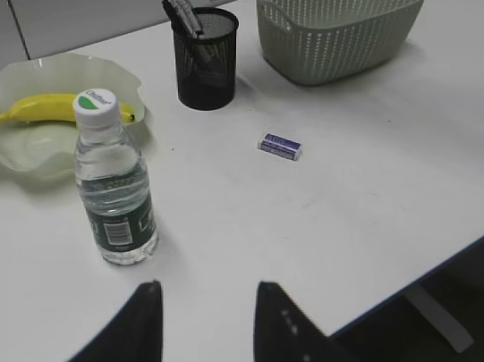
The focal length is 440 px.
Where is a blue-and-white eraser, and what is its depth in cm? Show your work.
Location: (272, 144)
Edge pixels: (260, 139), (301, 153)
Span in pixels = √((301 - 260)² + (153 - 139)²) = 43 px
Actual span ≈ 5.0 cm
Depth = focal length × actual span / span in pixels = 440 × 5.0 / 43 = 51.2 cm
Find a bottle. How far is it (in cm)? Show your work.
Location: (111, 173)
Edge pixels: (77, 185), (145, 168)
Span in pixels = √((145 - 77)² + (185 - 168)²) = 70 px
Actual span ≈ 5.4 cm
Depth = focal length × actual span / span in pixels = 440 × 5.4 / 70 = 33.9 cm
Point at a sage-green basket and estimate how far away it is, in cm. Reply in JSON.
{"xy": [318, 39], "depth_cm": 53.8}
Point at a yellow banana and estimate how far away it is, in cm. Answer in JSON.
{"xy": [43, 106], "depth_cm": 54.0}
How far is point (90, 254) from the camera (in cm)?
42.7
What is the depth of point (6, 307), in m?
0.392
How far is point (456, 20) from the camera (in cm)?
72.0
